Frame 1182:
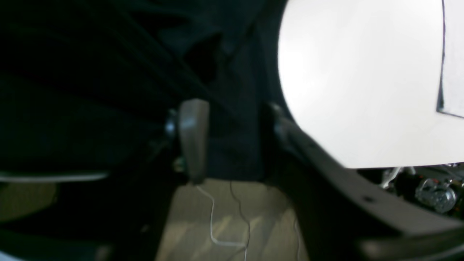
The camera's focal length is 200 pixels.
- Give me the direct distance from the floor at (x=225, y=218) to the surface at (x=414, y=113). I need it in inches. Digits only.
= 36.4
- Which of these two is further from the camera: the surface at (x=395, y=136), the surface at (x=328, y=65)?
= surface at (x=395, y=136)
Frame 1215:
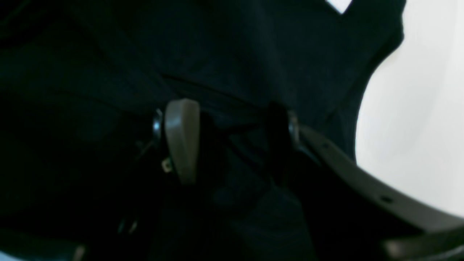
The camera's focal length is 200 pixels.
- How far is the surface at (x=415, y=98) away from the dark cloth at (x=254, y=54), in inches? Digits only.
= 5.9
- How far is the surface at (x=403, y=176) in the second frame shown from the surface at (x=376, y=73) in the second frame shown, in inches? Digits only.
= 3.6
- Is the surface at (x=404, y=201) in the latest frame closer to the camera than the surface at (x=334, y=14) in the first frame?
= Yes.
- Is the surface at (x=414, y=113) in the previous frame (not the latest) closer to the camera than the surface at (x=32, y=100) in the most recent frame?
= No.
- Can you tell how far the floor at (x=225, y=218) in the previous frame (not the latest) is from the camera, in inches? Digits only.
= 39.7
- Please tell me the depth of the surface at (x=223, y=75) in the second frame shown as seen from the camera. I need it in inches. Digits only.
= 4.4
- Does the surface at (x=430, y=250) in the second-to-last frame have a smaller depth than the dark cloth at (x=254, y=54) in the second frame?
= Yes.
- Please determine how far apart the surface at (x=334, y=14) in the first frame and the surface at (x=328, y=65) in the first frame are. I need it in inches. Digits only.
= 1.9
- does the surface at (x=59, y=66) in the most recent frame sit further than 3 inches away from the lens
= Yes.
